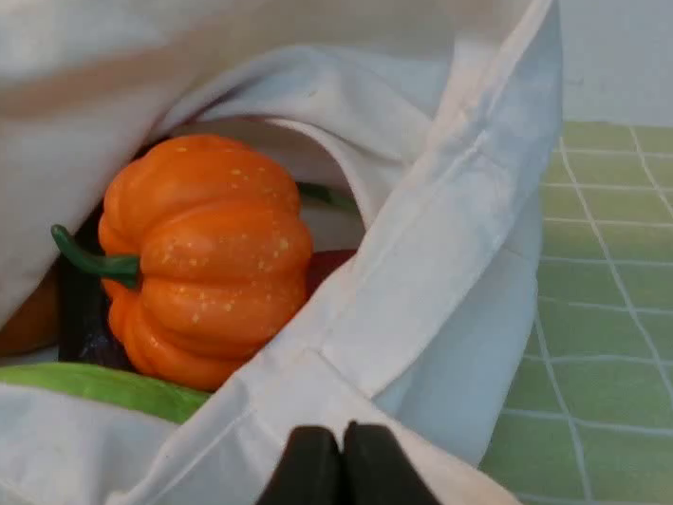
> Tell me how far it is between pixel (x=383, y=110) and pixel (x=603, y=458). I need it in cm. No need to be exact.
15
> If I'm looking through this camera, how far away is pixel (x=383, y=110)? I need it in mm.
304
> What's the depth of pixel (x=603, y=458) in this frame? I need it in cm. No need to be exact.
33
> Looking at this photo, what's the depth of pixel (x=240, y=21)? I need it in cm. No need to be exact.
28
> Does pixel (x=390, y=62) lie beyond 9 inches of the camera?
Yes.
